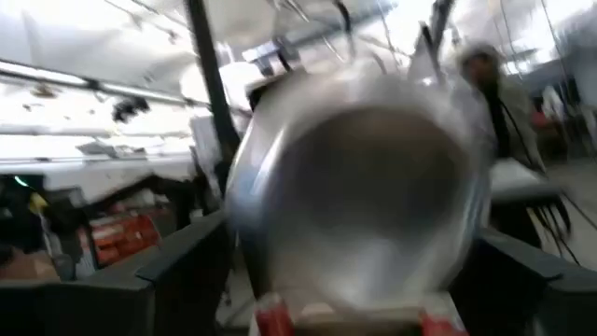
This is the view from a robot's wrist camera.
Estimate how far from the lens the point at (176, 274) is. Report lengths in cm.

That's 6.7cm.

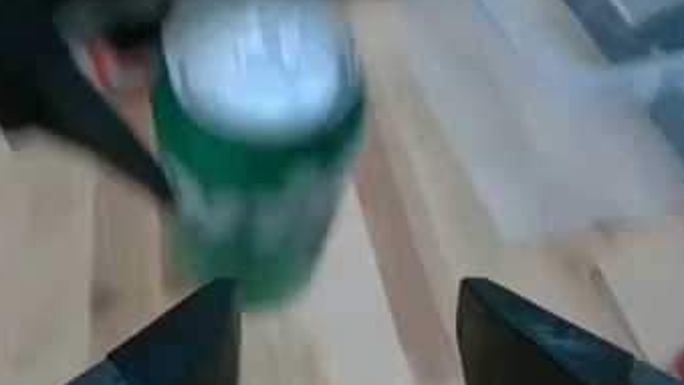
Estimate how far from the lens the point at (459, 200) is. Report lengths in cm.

That's 43.8cm.

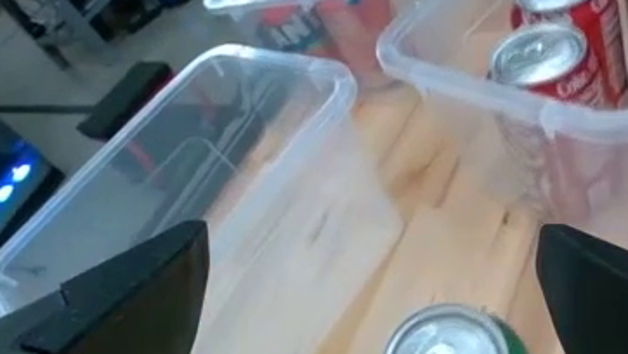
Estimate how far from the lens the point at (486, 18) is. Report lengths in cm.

That's 39.4cm.

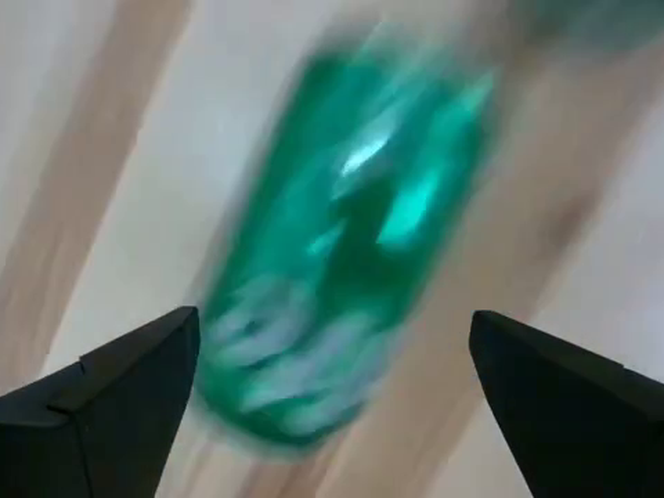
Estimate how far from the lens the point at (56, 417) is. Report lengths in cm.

That's 5.4cm.

